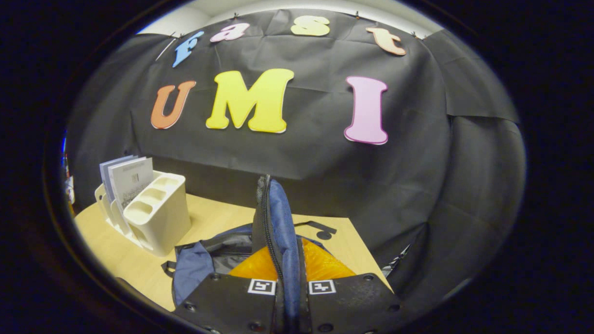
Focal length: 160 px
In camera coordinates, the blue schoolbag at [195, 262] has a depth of 237 millimetres.
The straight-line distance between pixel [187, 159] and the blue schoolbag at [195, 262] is 521 millimetres.
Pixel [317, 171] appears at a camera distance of 550 millimetres.
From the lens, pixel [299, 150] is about 545 millimetres away.
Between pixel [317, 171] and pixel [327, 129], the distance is 168 millimetres.
